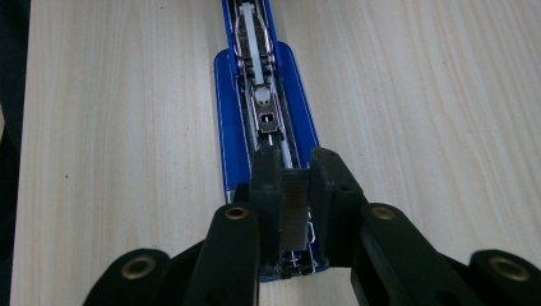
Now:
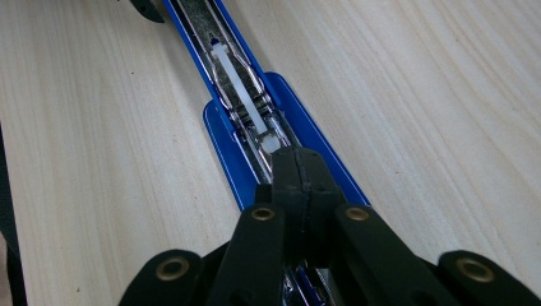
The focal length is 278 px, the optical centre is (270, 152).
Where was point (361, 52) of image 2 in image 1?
[363, 49]
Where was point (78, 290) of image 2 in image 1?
[66, 176]
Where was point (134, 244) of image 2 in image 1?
[125, 152]
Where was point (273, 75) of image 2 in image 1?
[284, 45]
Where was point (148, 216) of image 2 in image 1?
[143, 132]
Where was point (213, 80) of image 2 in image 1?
[233, 30]
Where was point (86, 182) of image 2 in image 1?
[95, 90]
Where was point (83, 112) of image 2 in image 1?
[108, 29]
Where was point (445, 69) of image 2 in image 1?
[427, 83]
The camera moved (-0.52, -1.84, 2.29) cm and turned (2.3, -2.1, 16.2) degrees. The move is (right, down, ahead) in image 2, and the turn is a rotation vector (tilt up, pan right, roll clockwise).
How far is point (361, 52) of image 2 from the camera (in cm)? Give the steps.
In image 1: (363, 49)
Lens distortion: small
Without the rotation = (363, 49) rotated by (-2.3, 2.1, -16.2) degrees = (342, 37)
Parallax in x = 342 - 361 = -19 px
Pixels from centre = 342 - 270 = 72 px
Depth = (focal length · move right - pixels from centre · move ahead) / parallax = (278 · (-0.52) - 72 · 2.29) / (-19) = (-144.56 - 164.88) / (-19) = -309.44 / (-19) = 16.3 cm
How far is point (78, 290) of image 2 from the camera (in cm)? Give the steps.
In image 1: (66, 176)
Lens distortion: small
Without the rotation = (66, 176) rotated by (-2.3, 2.1, -16.2) degrees = (96, 240)
Parallax in y = 240 - 290 = -50 px
Pixels from centre = 240 - 152 = 88 px
Depth = (focal length · move down - pixels from centre · move ahead) / parallax = (278 · (-1.84) - 88 · 2.29) / (-50) = (-511.52 - 201.52) / (-50) = -713.04 / (-50) = 14.3 cm
